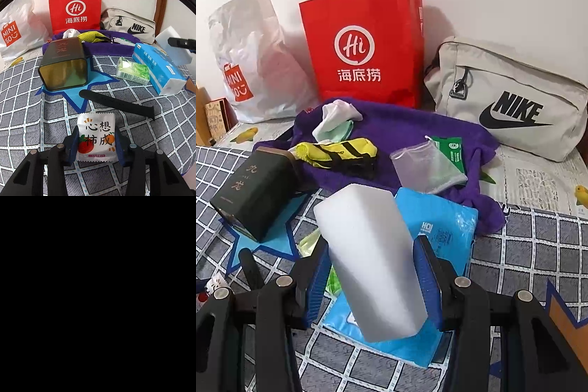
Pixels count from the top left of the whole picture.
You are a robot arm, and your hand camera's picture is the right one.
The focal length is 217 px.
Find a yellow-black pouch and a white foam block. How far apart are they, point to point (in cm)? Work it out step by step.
Yellow-black pouch: pixel (337, 153), depth: about 28.1 cm
White foam block: pixel (372, 255), depth: about 10.0 cm
Gap in the image plane: about 8.9 cm
Depth gap = 28.1 - 10.0 = 18.1 cm
Straight-line distance = sqrt(gap in the image plane^2 + depth gap^2) = sqrt(8.9^2 + 18.1^2) = 20.2 cm
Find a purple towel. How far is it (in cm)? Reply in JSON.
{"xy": [404, 128], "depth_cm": 39.7}
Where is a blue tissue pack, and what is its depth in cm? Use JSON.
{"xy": [443, 223], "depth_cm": 18.6}
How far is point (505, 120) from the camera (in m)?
0.317
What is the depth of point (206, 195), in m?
0.326
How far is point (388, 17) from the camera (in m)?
0.298
